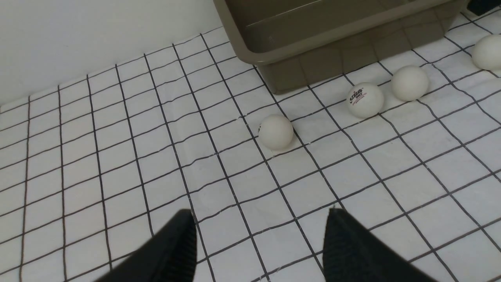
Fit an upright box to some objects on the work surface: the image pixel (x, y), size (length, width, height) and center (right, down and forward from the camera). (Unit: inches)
- white ping pong ball: [276, 132], [1.5, 1.0, 1.4], [1.2, -0.2, 15.7] in
- white ping pong ball: [364, 100], [1.5, 1.1, 1.5], [5.1, -1.7, 15.8] in
- white ping pong ball: [410, 83], [1.3, 1.3, 1.3], [7.2, -2.4, 16.1] in

